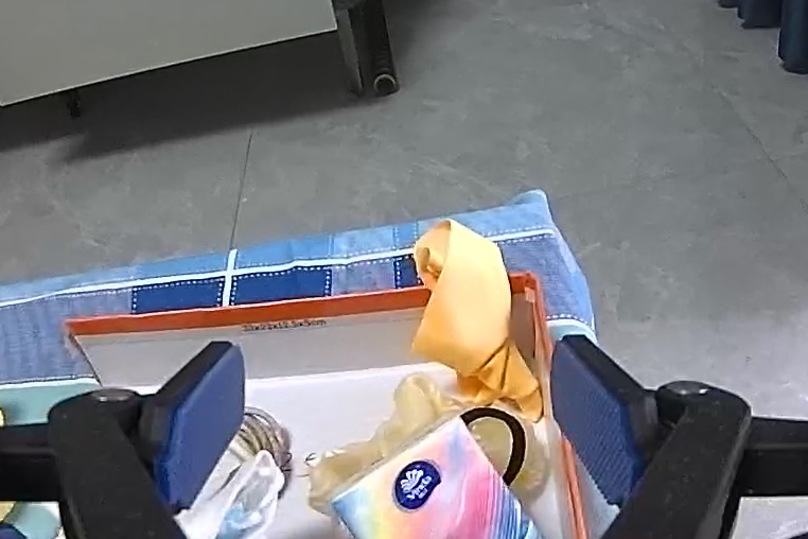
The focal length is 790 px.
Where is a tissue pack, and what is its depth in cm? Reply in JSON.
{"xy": [427, 510], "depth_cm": 23.6}
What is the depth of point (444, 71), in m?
1.387
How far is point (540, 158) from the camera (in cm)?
113.0
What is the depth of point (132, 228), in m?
1.172
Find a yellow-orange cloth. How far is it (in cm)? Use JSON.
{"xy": [462, 329], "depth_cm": 31.2}
